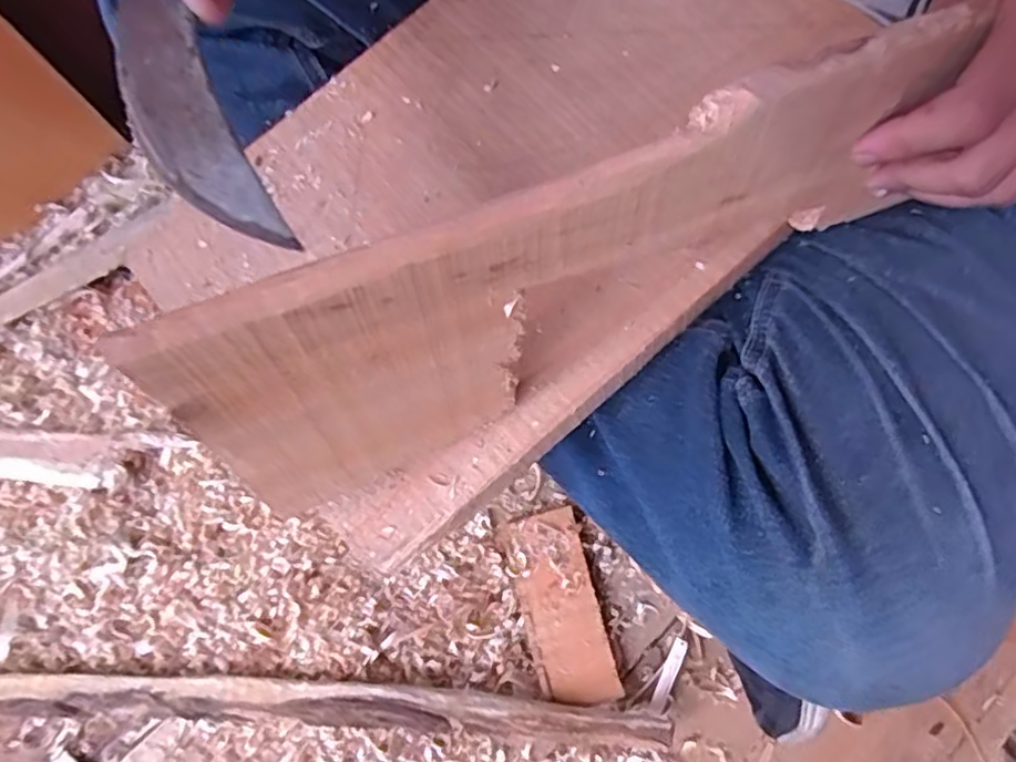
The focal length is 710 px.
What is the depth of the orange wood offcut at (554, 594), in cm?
44.7
